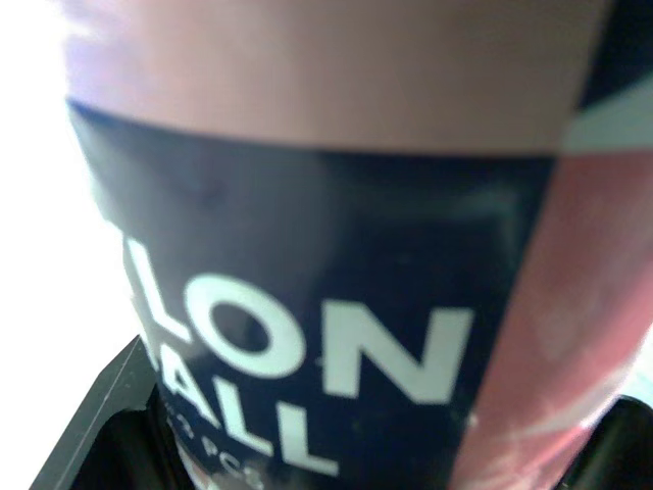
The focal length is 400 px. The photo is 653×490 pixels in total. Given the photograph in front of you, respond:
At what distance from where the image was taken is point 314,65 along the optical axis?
0.090ft

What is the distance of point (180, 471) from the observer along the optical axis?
7.0cm

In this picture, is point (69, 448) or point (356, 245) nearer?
point (356, 245)

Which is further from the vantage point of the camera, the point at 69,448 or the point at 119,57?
the point at 69,448

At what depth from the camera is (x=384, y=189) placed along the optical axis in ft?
0.10

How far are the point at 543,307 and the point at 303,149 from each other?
0.03 m

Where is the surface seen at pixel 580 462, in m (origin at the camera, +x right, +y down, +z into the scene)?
(0.038, 0.033, 0.060)

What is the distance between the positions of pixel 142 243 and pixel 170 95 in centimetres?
1.8

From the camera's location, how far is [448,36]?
0.03 metres

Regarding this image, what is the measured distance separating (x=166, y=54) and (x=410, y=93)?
1.9 cm

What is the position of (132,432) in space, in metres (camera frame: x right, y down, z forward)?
(-0.030, 0.029, 0.060)

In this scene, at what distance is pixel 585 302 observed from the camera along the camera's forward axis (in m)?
0.04

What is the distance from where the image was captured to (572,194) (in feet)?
0.10

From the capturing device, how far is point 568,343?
0.138ft

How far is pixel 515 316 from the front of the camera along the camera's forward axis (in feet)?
0.12

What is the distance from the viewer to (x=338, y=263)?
3.4 cm

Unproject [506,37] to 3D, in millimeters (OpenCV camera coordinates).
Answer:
(12, -14, 27)

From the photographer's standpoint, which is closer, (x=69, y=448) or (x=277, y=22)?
(x=277, y=22)
